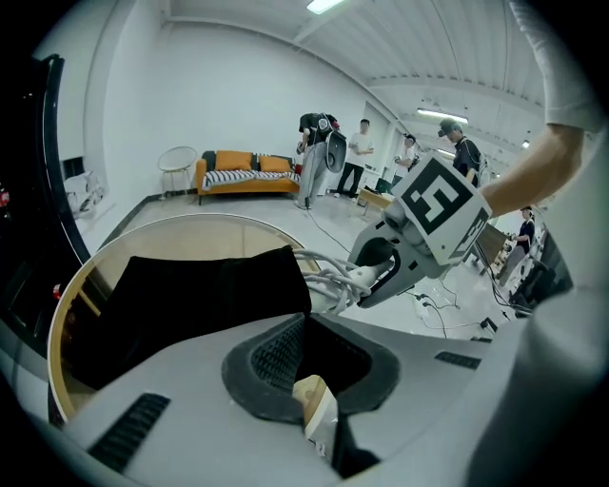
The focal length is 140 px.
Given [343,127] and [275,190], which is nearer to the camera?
[275,190]

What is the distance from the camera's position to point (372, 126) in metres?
3.076

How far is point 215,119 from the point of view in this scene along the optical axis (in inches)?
59.11

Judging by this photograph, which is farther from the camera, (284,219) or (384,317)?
(284,219)

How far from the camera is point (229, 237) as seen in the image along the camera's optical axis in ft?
1.437

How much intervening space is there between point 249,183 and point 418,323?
7.139 feet

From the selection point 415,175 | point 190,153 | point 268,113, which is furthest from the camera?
point 268,113

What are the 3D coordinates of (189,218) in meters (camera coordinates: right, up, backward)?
(-0.372, 0.074, -0.386)

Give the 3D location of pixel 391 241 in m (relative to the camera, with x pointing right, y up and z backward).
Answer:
(0.112, 0.000, -0.171)

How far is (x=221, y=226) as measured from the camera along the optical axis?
0.431 meters

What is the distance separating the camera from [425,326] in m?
0.680

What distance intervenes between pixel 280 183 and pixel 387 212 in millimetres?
2019

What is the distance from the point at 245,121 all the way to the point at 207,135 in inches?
24.29

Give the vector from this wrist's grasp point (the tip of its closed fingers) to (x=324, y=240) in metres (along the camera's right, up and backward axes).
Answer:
(0.170, 0.065, -1.266)

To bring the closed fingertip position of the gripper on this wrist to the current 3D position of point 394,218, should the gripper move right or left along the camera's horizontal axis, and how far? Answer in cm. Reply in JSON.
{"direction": "right", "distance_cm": 8.7}

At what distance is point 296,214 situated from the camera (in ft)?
5.813

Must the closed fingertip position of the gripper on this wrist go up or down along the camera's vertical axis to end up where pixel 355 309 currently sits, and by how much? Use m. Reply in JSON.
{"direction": "down", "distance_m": 0.343}

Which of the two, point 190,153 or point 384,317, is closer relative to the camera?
point 384,317

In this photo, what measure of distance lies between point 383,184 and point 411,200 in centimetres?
419.5

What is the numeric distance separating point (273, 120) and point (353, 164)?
6.064 feet

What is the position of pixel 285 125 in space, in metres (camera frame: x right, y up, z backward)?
(-0.340, 2.017, -2.072)

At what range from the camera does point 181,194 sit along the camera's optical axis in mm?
1770

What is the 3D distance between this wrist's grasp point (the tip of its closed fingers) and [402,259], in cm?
11.8

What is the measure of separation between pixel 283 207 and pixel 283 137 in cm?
140.1

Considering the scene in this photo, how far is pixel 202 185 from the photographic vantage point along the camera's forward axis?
1.388 meters

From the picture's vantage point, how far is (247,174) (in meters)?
1.687

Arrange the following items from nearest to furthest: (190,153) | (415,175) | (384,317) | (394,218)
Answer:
(415,175) < (394,218) < (384,317) < (190,153)
